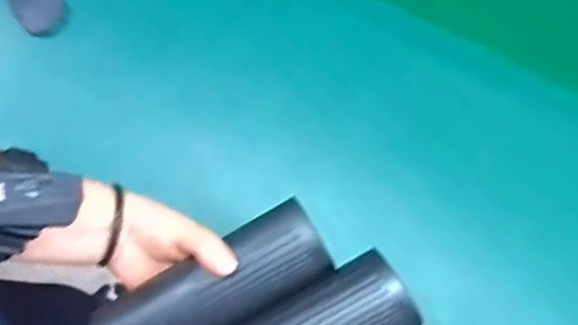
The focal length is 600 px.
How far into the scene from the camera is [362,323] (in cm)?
38.1

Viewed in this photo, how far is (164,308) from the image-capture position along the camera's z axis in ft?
1.29

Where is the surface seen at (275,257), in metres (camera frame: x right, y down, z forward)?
(-0.011, 0.060, 0.388)

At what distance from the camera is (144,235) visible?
417 millimetres

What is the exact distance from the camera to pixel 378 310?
380 mm

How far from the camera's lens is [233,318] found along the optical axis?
39.5 centimetres

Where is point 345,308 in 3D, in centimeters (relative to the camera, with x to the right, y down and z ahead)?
(3.1, 8.9, 38.2)

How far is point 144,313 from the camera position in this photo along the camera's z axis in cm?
39.4

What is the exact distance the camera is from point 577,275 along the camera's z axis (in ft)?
2.94

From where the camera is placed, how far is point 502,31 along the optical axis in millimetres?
949

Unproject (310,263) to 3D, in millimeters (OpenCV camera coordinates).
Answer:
(11, 64, 394)

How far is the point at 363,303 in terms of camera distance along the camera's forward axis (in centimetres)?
38.0
